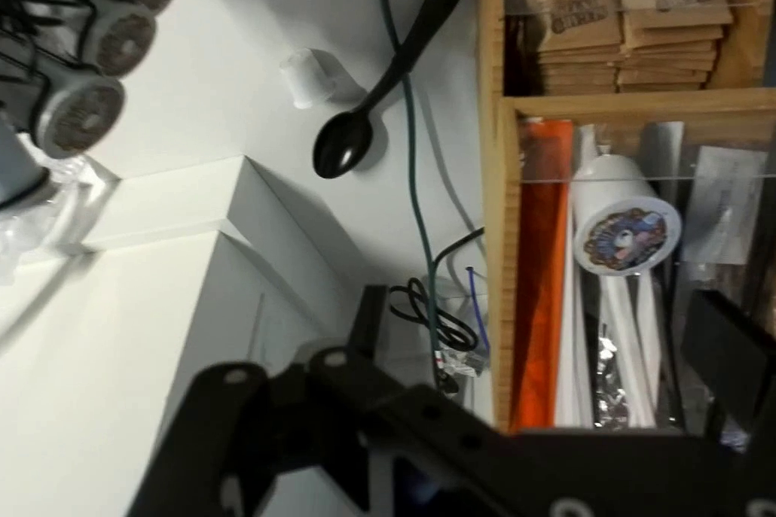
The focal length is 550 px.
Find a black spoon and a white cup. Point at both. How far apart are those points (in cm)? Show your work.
Black spoon: at (345, 138), depth: about 64.6 cm
White cup: at (626, 220), depth: about 25.8 cm
Gap in the image plane: about 22.3 cm
Depth gap = 64.6 - 25.8 = 38.8 cm
Distance = sqrt(gap in the image plane^2 + depth gap^2) = sqrt(22.3^2 + 38.8^2) = 44.8 cm
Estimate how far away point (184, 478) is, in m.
0.082
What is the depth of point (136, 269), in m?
0.677
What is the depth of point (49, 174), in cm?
28.6
